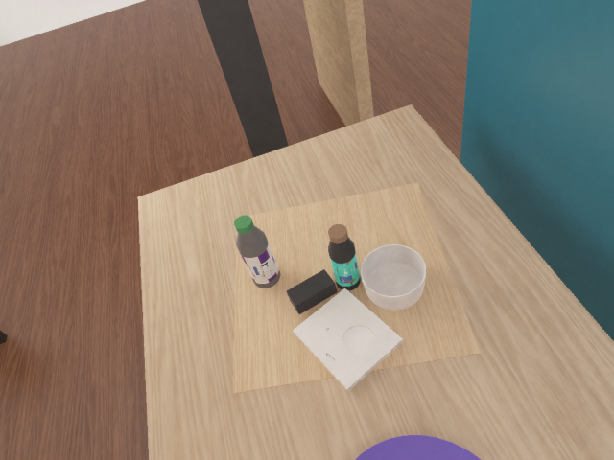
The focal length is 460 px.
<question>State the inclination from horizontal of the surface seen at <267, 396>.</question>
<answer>about 0°</answer>
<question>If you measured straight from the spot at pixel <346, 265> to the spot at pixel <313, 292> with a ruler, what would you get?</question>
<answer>about 3.1 in</answer>
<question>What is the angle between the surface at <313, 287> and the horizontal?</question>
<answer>about 1°</answer>
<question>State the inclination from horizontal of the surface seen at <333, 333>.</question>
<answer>about 2°</answer>
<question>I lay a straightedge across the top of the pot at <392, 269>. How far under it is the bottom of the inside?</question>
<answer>about 1.7 in</answer>
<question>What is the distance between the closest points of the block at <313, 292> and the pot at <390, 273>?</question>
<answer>about 1.8 in</answer>
